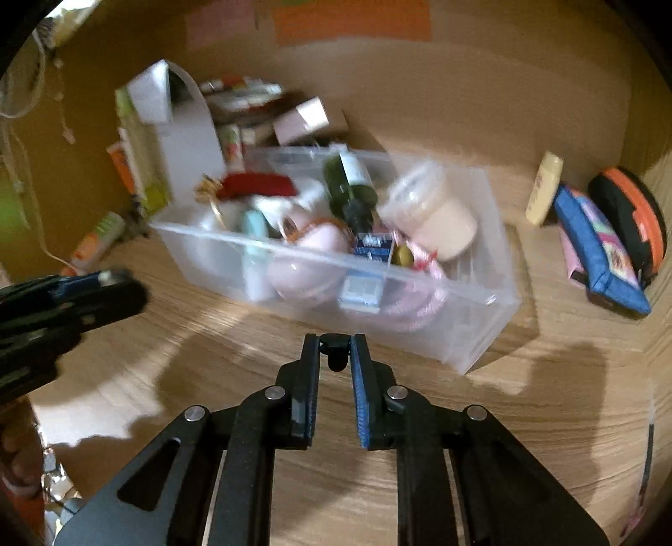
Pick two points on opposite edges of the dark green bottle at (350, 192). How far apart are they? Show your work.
Actual span ≈ 3.6 cm
Endpoints: (330, 197), (373, 188)
Span in pixels = √((373 - 330)² + (197 - 188)²) = 44 px
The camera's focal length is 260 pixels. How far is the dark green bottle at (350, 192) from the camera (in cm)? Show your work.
Distance = focal length · actual span / span in pixels = 260 · 3.6 / 44 = 21.3 cm
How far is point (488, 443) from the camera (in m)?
0.052
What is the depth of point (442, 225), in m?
0.173
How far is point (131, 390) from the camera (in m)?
0.145
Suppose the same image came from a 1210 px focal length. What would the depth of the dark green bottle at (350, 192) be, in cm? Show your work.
Distance = focal length · actual span / span in pixels = 1210 · 3.6 / 44 = 99.0 cm
